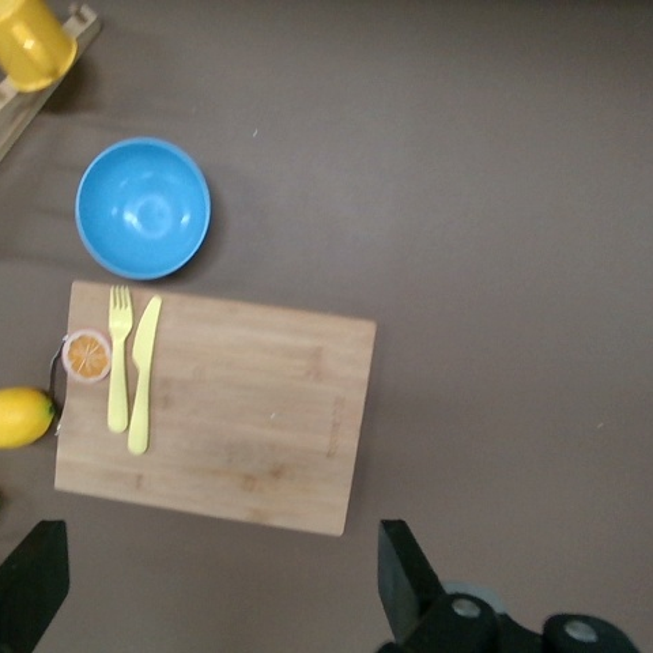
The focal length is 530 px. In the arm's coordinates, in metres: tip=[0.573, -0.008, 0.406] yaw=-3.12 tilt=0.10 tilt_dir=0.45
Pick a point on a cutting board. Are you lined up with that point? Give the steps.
Cutting board: at (260, 387)
Where the gripper would land: (283, 341)
Offset right in the picture: about -0.025 m
Offset up in the picture: about -0.050 m
Picture right, in the arm's axes = (cos(yaw), sin(yaw)) = (cos(-3.12), sin(-3.12)) = (-1.000, -0.022)
Picture up, in the arm's axes = (-sin(yaw), cos(yaw)) = (0.022, -1.000)
Move = offset right * picture right + offset up * picture up = -0.025 * (-1.000, -0.022) + (-0.050) * (0.022, -1.000) = (0.024, 0.051) m
New position = tip + move = (0.573, -0.008) + (0.024, 0.051) = (0.597, 0.043) m
Length of the move = sqrt(0.024^2 + 0.051^2) = 0.056 m
Lined up (within 0.02 m)? 0.056 >= 0.02, so no
